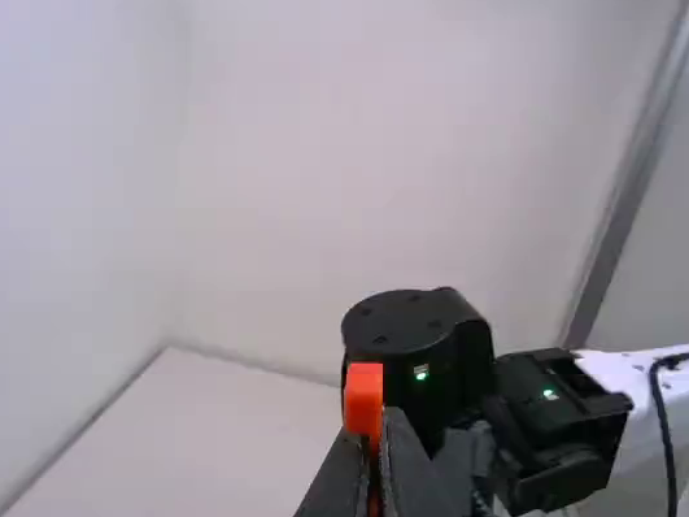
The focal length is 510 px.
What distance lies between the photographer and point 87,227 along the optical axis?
735mm

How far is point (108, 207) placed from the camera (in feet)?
2.541

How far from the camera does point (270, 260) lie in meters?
0.993

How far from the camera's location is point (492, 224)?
895mm

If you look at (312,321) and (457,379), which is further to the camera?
(312,321)

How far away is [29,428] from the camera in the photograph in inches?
27.69

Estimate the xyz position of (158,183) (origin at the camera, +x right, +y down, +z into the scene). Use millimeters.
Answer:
(-325, -131, 906)

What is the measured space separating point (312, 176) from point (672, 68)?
1.996 feet

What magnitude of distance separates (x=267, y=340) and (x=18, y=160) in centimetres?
58.5

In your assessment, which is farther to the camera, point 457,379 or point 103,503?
point 103,503

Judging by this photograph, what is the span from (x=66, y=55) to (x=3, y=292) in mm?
291

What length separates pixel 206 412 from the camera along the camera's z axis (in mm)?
910

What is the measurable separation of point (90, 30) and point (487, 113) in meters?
0.593

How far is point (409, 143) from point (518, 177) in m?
0.198

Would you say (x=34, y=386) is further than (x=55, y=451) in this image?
No

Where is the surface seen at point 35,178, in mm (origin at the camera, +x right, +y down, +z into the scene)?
(-366, -95, 617)

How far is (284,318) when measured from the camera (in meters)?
1.029

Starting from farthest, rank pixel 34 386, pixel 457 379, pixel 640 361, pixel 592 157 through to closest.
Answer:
pixel 592 157, pixel 34 386, pixel 640 361, pixel 457 379

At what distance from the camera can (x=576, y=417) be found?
268 millimetres

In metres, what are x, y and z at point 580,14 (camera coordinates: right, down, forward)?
(0.370, -0.382, 0.765)

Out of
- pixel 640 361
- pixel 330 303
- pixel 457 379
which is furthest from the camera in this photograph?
pixel 330 303

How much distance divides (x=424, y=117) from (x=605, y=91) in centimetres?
29.5

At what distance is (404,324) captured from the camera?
0.251 metres
